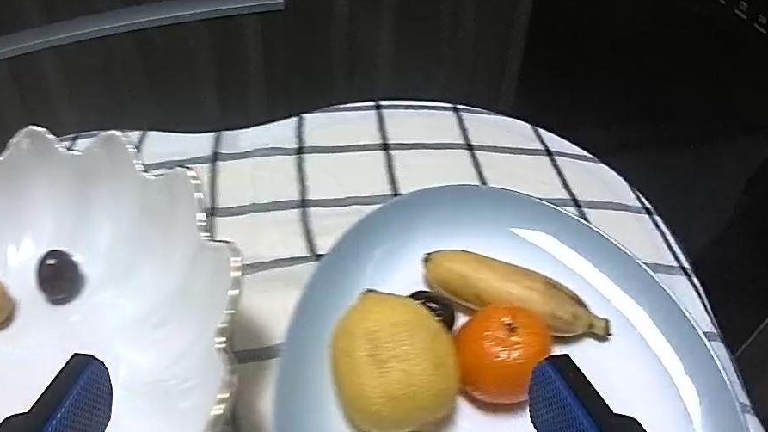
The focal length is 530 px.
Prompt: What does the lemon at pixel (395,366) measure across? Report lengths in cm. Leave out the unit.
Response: 5.0

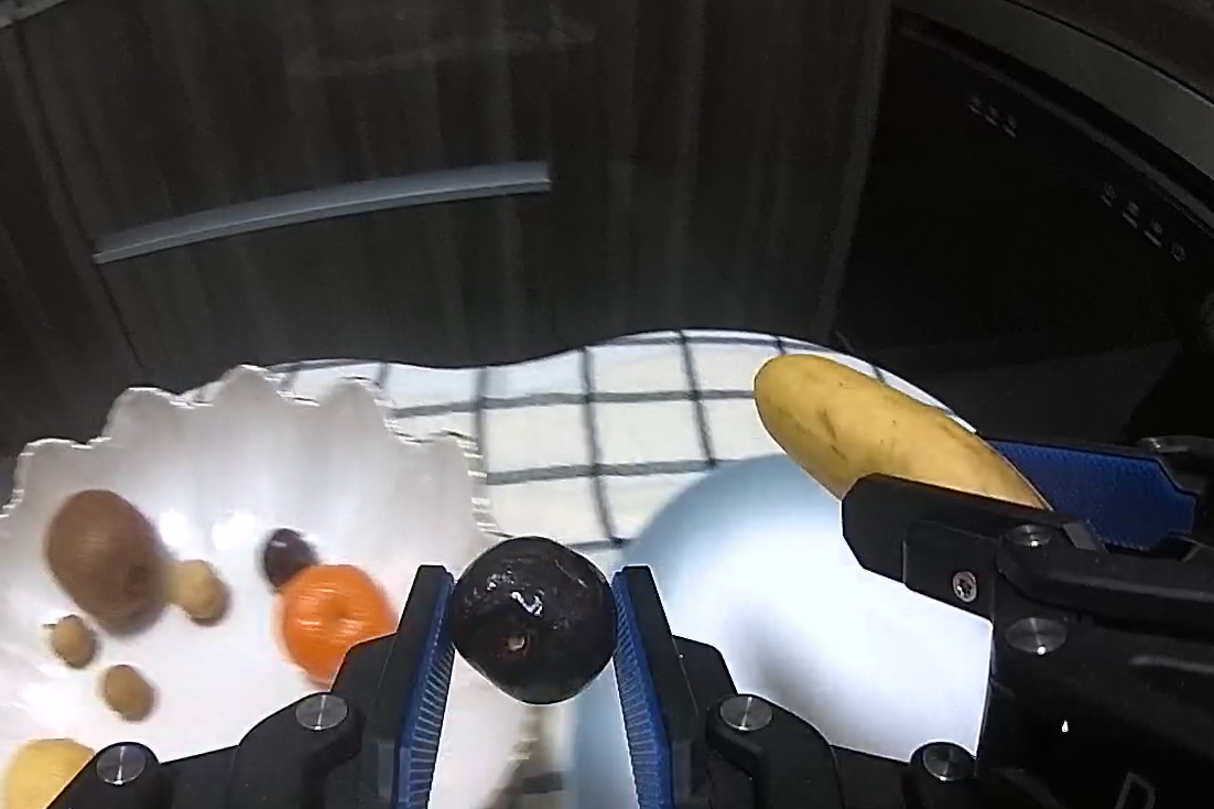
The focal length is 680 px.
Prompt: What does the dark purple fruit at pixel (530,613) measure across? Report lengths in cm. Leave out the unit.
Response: 2.9

